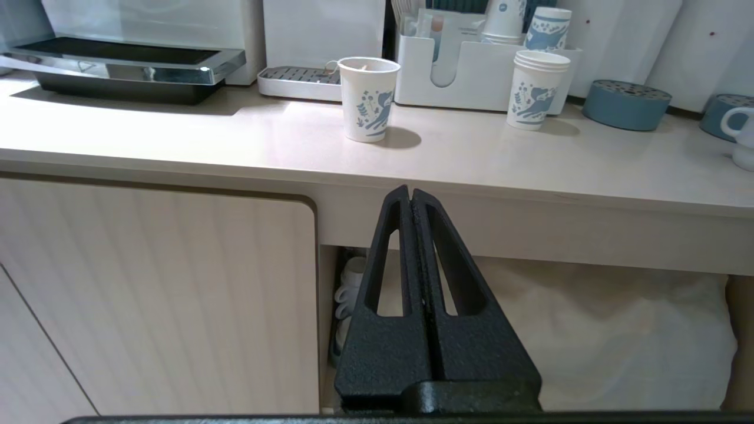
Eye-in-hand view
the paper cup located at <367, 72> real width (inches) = 2.3
